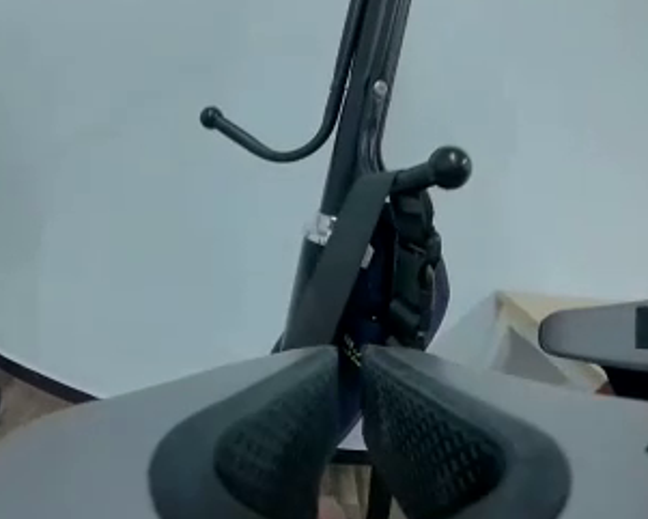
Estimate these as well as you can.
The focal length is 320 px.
Operator: The coat rack @ 373,74 — depth, in m?
Robot: About 0.231 m.
Operator: How far does the camera sit from the spot at pixel 95,222, in m?
Robot: About 0.891 m.
Operator: What's the range from the camera to the spot at pixel 302,46, in m?
Robot: About 0.730 m.
Operator: For the log: distance between the spot at pixel 302,46 and the coat rack @ 373,74, in m?
Robot: About 0.649 m.
Operator: Tell me the distance from the camera to the spot at pixel 640,257. (Unit: m)
Robot: About 1.023 m.
Operator: Measure the straight-line distance from the spot at pixel 95,222 to the spot at pixel 177,281. (Unit: m)
Robot: About 0.309 m.
